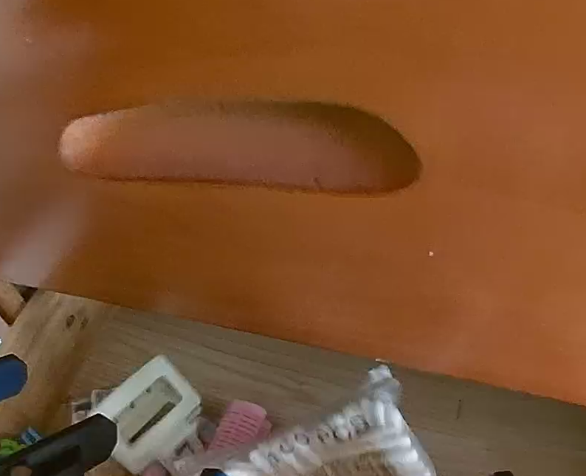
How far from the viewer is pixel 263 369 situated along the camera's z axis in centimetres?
25.3

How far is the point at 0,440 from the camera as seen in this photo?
0.734ft

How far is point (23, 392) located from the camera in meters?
0.245

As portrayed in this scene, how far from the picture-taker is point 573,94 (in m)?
0.065

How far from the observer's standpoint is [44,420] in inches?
9.77

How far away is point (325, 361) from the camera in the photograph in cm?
24.8

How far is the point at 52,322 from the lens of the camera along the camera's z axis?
10.71 inches

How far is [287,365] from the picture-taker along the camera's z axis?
0.251 meters

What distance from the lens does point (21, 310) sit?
269mm
